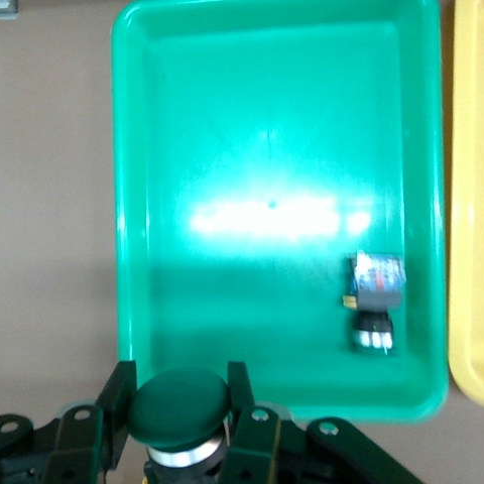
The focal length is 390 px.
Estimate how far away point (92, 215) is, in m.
0.338
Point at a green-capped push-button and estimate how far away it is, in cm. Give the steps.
Pixel: (178, 408)
Edges: (129, 409), (228, 409)
Span in pixels = 228 − 129 = 99 px
Physical span ≈ 3.4 cm
Depth = focal length × physical span ÷ span in pixels = 390 × 3.4 ÷ 99 = 13.4 cm
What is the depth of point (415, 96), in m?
0.301
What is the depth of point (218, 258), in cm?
32.7
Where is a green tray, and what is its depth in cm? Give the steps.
Pixel: (279, 138)
Edges: (116, 213), (442, 206)
Span in pixels = √((442 − 116)² + (213 − 206)²) = 326 px
Physical span ≈ 24.8 cm
Depth = focal length × physical span ÷ span in pixels = 390 × 24.8 ÷ 326 = 29.7 cm
